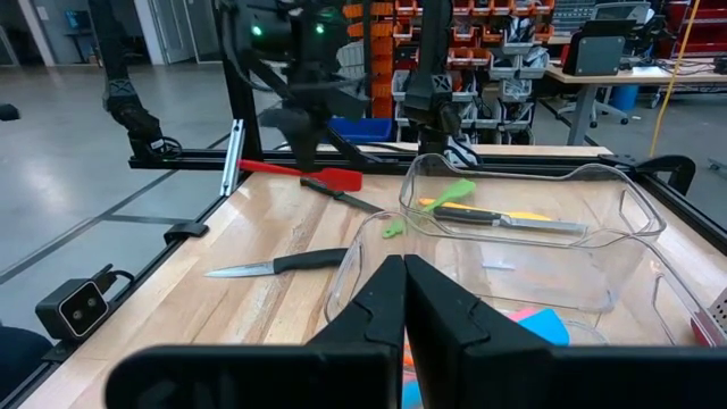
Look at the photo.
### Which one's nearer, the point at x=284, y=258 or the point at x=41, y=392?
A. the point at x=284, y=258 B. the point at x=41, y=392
B

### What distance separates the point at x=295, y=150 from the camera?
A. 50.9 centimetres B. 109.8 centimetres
A

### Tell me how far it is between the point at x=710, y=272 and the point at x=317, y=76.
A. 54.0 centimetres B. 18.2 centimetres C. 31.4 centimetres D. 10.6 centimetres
A

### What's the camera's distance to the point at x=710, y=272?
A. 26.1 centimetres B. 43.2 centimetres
B

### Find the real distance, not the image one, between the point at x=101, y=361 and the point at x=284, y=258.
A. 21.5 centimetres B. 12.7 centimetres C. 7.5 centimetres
A

